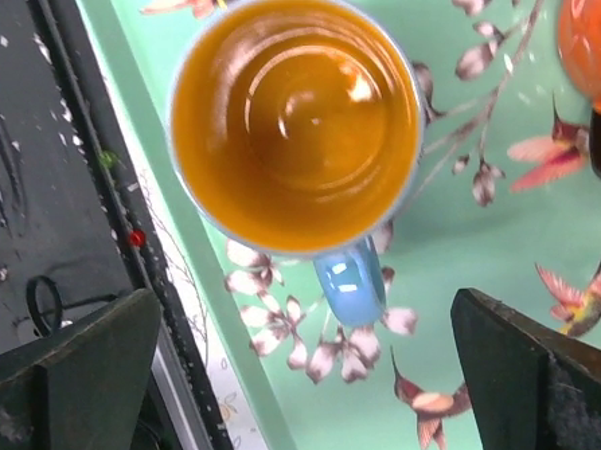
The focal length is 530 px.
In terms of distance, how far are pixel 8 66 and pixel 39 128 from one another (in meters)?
0.04

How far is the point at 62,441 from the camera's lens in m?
0.09

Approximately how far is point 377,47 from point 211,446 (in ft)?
0.94

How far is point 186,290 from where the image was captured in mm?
316

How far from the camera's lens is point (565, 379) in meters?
0.08

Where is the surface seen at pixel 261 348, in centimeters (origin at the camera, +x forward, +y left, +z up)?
(31.8, 2.3, -7.5)

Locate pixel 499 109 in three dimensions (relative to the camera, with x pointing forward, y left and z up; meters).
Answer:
(0.273, -0.103, 0.060)

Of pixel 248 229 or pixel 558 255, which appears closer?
pixel 248 229

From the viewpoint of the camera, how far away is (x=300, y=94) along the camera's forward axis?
0.889 feet

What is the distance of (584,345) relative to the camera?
0.10 metres

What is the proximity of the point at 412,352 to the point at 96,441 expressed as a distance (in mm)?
231

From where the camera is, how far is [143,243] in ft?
1.05

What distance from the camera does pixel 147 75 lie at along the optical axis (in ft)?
0.94

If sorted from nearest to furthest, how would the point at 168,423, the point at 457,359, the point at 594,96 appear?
the point at 594,96 → the point at 457,359 → the point at 168,423

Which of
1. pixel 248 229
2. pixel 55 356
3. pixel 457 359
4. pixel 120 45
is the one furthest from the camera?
pixel 457 359

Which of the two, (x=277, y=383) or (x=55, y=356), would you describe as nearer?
(x=55, y=356)

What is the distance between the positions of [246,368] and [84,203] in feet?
0.45

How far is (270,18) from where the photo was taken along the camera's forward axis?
171 mm

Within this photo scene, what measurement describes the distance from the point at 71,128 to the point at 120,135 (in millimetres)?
26

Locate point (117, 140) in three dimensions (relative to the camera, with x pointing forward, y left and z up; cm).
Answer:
(30.4, 10.5, 4.8)

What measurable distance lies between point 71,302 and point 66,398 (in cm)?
24.6

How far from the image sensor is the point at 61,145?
0.30m
